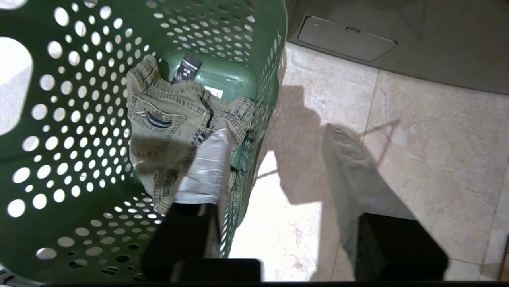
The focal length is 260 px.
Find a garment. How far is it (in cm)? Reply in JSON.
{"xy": [175, 114], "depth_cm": 49.6}
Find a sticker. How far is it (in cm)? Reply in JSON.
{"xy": [216, 92], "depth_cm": 57.4}
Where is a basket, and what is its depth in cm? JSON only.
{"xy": [80, 220], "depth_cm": 37.6}
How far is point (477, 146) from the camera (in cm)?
58.5
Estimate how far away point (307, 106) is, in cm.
58.5
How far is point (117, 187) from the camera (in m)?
0.49
